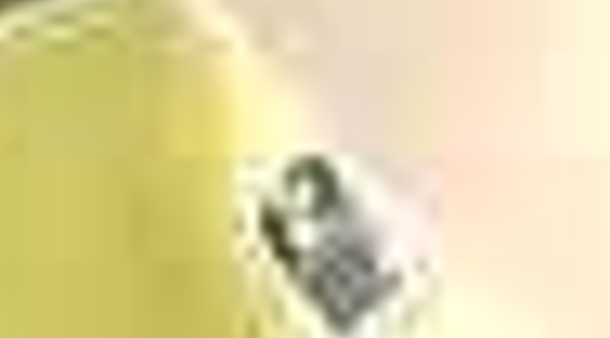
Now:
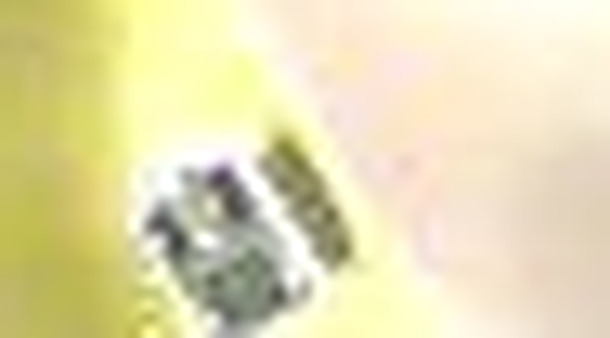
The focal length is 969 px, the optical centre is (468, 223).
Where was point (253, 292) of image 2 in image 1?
[354, 284]
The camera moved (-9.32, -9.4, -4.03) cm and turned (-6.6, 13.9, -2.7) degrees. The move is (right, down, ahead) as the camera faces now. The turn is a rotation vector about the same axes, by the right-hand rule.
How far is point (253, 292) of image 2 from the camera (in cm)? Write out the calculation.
Match in image 1: (354, 284)
Lens distortion: small
Without the rotation = (354, 284) rotated by (6.6, -13.9, 2.7) degrees = (103, 160)
Shift in x = 103 - 253 = -150 px
Pixels from centre = 103 - 468 = -365 px
Depth = (focal length × move right - pixels from centre × move ahead) / shift = (969 × (-9.32) - (-365) × (-4.03)) / (-150) = (-9031.08 - 1470.95) / (-150) = -10502.03 / (-150) = 70.0 cm
